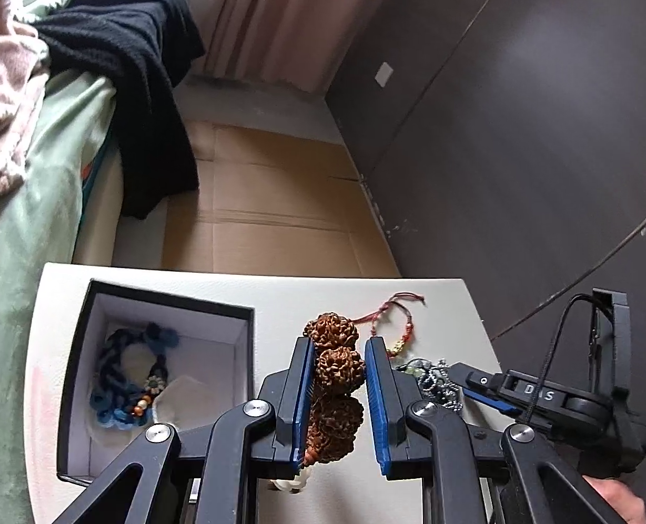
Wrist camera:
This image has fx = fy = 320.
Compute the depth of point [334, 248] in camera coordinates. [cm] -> Depth: 95.4 centimetres.
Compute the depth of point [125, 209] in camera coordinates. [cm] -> Depth: 68.4 centimetres.
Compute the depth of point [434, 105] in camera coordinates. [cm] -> Depth: 86.8 centimetres.
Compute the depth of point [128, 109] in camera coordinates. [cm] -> Depth: 44.9 centimetres.
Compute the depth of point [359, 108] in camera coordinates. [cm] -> Depth: 125.0 centimetres.
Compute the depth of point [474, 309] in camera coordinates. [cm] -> Depth: 34.9 centimetres.
